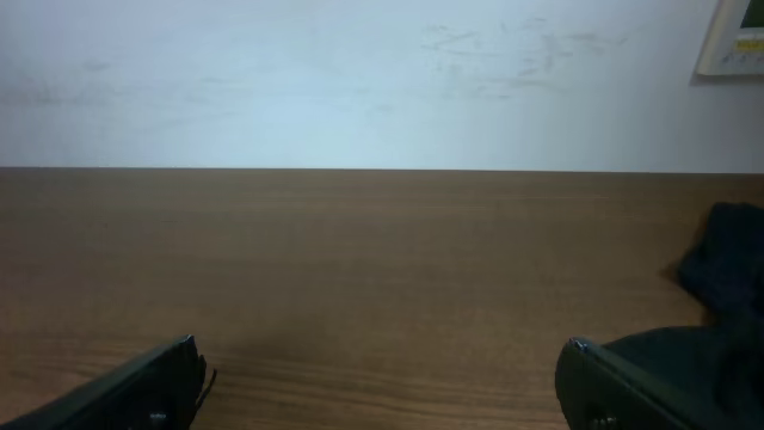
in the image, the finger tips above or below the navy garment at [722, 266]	below
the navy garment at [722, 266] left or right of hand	right
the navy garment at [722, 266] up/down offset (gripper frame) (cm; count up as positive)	-11.7
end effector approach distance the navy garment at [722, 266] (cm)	22.8
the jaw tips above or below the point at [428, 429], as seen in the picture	above
